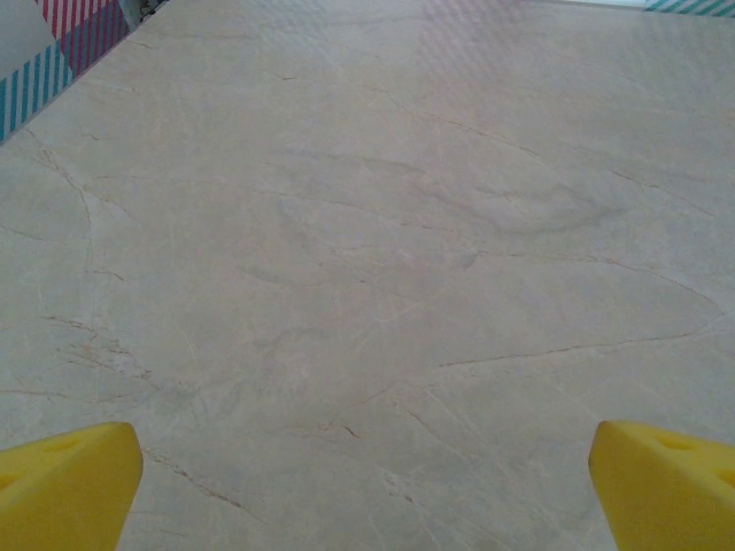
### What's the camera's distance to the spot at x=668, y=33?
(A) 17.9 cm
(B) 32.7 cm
(B) 32.7 cm

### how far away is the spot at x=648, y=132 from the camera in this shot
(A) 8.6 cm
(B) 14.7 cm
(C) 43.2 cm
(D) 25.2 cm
(D) 25.2 cm

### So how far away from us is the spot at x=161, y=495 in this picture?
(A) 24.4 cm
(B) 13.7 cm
(B) 13.7 cm

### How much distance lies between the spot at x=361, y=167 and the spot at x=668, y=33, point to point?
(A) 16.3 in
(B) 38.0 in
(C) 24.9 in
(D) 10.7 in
(D) 10.7 in

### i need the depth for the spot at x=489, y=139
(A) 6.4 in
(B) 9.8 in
(B) 9.8 in

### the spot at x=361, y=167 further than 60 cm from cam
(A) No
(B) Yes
(A) No

